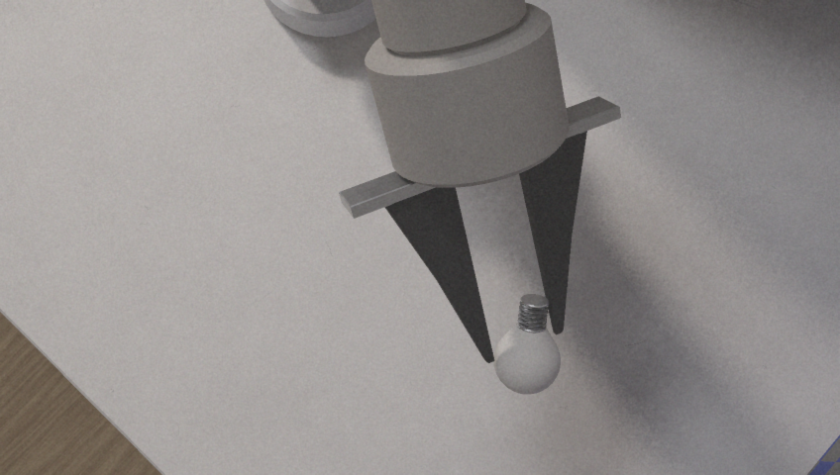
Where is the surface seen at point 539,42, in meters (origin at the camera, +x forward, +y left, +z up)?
(0.364, -0.045, 0.074)

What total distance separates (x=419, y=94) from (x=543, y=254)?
112 mm

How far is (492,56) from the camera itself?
0.354 meters

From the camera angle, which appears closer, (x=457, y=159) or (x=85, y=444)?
(x=457, y=159)

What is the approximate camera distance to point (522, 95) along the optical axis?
1.194ft

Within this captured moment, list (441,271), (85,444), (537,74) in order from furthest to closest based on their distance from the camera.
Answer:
(85,444) > (441,271) > (537,74)

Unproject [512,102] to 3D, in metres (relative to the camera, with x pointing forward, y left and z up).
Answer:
(0.363, -0.035, 0.051)

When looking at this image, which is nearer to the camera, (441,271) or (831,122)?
(441,271)

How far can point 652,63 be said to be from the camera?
72.2 centimetres

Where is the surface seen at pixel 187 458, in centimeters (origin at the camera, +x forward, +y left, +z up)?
(66.0, 15.9, -15.2)

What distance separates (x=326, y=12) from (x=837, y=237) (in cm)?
40.3

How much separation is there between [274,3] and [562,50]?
0.215 m

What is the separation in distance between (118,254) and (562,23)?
1.212 feet

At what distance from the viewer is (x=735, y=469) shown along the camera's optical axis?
2.170 ft

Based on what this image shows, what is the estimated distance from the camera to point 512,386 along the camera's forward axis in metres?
0.453

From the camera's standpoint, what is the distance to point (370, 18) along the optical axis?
716mm

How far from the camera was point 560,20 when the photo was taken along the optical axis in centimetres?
72.9

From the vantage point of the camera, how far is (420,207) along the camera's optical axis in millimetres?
403

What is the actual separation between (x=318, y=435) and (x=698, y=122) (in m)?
0.358

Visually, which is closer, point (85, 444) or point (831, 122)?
point (831, 122)

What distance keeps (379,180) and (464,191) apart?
0.987 feet

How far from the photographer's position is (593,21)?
0.729 meters

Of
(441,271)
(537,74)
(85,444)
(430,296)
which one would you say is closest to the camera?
(537,74)
